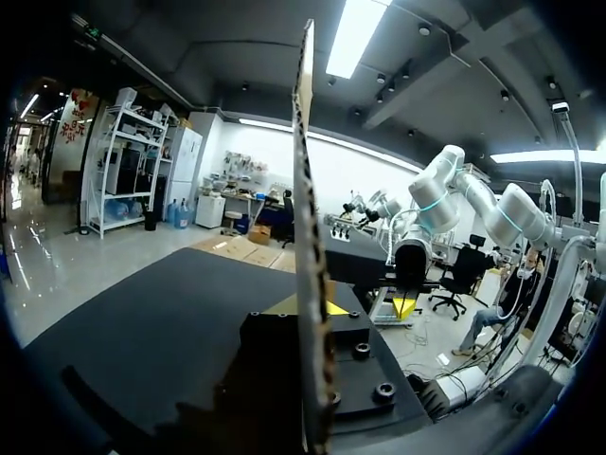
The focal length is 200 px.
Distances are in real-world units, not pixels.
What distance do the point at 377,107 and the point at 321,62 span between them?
4.560ft

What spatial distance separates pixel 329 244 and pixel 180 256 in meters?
1.016

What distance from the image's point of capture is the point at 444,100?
2355mm

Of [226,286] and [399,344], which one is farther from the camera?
[399,344]

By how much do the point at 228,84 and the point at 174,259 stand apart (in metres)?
4.870

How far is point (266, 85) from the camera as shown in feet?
12.157

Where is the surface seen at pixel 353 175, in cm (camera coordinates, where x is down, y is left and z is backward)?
(-119.9, -125.9, -495.9)

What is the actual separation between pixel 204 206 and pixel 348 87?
359.6 centimetres

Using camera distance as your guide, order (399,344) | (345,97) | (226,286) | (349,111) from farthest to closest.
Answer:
1. (349,111)
2. (345,97)
3. (399,344)
4. (226,286)

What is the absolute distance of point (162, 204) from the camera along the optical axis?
122.54 inches

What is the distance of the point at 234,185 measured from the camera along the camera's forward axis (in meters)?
4.539

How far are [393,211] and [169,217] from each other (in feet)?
11.883

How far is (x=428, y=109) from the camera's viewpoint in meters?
2.889

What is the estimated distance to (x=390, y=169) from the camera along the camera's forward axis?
5.028 metres

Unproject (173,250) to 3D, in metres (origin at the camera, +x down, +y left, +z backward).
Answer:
(0.380, 1.752, -2.244)

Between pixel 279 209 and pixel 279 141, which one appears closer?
pixel 279 209

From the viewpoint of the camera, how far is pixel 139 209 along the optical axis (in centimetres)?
241.3

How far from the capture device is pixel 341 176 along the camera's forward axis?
4.931 meters

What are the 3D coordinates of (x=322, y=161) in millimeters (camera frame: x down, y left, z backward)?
(-1526, -443, -4860)

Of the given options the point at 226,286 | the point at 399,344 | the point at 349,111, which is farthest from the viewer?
the point at 349,111

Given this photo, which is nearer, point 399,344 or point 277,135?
point 399,344

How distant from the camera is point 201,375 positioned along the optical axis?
211 millimetres

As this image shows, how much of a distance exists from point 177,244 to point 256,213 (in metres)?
2.135
